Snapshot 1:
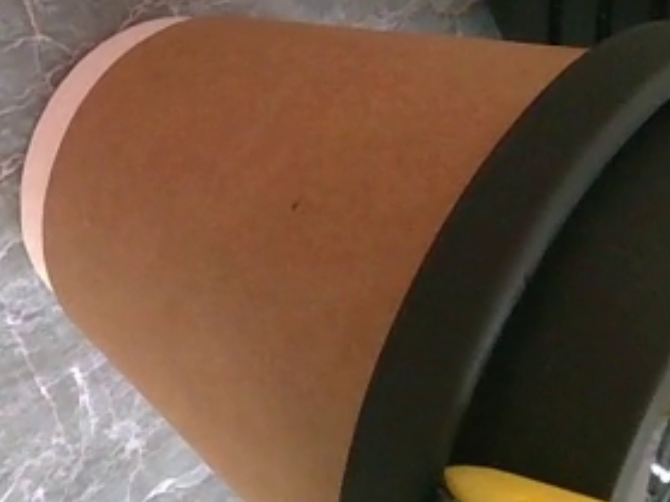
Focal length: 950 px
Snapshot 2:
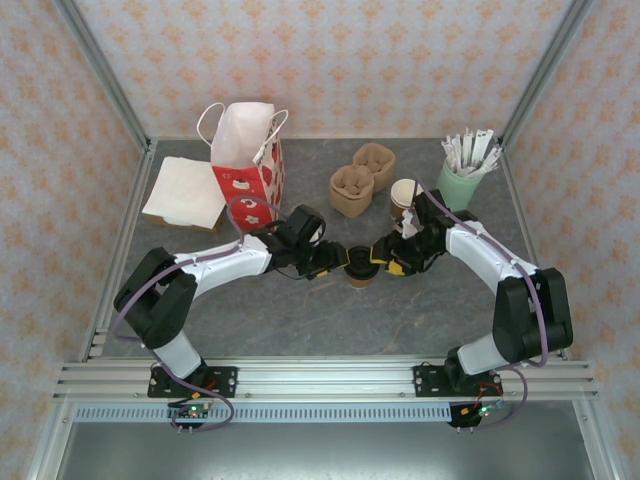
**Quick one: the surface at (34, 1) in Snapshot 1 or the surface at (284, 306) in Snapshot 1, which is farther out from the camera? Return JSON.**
{"estimate": "surface at (34, 1) in Snapshot 1"}

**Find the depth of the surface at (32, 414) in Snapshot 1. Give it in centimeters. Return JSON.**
{"estimate_cm": 17.8}

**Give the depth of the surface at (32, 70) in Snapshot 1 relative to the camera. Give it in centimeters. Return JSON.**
{"estimate_cm": 15.0}

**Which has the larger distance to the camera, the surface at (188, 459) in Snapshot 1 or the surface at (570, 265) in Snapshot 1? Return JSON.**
{"estimate": "surface at (188, 459) in Snapshot 1"}

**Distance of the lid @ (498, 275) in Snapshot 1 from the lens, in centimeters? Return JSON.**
{"estimate_cm": 9.2}

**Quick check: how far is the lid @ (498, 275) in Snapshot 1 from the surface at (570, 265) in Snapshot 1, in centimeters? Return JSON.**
{"estimate_cm": 0.9}

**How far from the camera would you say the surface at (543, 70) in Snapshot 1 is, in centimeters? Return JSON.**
{"estimate_cm": 11.0}

